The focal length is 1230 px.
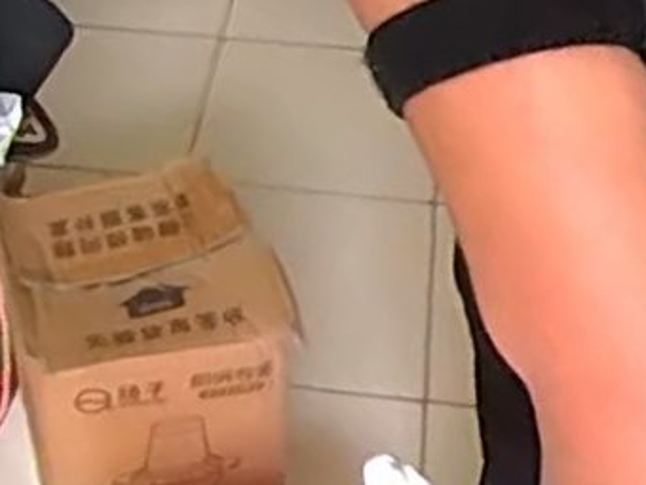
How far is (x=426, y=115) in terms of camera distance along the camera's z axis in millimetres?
340

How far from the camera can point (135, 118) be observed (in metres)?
1.623

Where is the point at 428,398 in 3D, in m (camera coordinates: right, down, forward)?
(0.108, 0.160, 1.270)

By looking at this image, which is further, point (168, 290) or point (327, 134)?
point (327, 134)

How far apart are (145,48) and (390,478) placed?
1.321 m

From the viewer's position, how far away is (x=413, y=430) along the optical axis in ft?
4.088

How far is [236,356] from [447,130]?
616mm

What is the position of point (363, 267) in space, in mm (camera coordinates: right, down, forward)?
(48, 30, 1481)

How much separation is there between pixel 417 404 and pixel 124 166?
55.2 centimetres

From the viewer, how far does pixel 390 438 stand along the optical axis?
4.044 ft

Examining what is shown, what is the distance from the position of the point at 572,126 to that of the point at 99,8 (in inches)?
61.16

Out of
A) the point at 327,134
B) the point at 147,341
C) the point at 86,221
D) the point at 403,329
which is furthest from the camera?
the point at 327,134

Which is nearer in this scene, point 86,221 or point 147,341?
point 147,341

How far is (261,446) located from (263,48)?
877 mm

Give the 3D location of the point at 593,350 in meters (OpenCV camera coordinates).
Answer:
(0.070, 0.028, 0.327)

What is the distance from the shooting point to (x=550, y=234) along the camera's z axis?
32.5 cm

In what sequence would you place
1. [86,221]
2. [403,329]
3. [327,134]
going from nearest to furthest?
[86,221] < [403,329] < [327,134]

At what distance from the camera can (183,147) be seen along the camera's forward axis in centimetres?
163.7

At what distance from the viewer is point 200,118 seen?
5.434 feet

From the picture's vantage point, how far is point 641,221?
0.324 m

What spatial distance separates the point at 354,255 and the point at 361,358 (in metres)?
0.159

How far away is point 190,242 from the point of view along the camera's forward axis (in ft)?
3.308

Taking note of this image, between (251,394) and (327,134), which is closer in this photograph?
(251,394)
